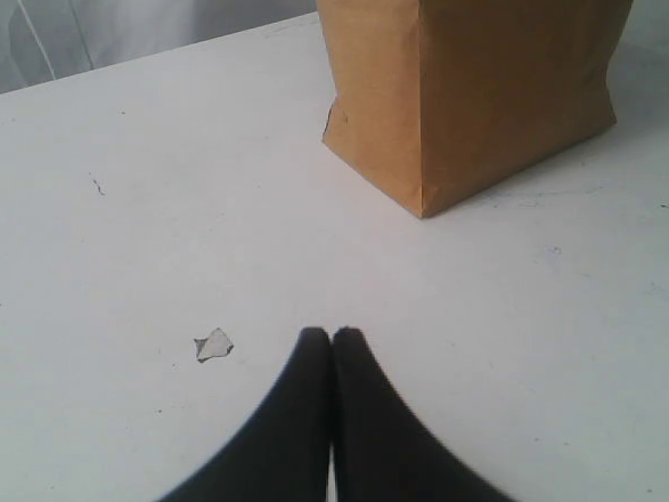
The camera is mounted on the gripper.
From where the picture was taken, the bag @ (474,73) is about 34.8 centimetres away.
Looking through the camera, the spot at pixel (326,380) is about 9.4 centimetres away.
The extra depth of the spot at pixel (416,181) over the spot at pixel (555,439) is 11.3 centimetres.
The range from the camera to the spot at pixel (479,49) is 33.9 centimetres.
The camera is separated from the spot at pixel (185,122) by 54.3 centimetres.
